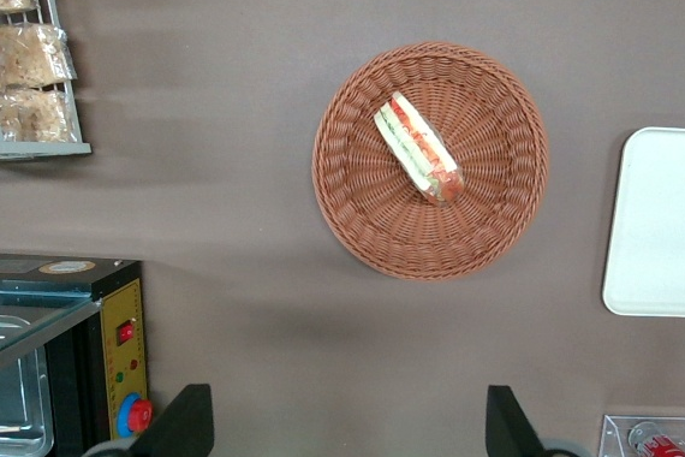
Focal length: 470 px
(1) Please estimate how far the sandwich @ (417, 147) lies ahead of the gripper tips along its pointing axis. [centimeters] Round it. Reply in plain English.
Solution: Looking down the gripper's axis, the fingertips are behind the sandwich @ (417, 147) by 39 cm.
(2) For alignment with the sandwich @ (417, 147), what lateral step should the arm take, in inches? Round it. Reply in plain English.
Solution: The left/right gap between the gripper fingers and the sandwich @ (417, 147) measures 2 in to the right.
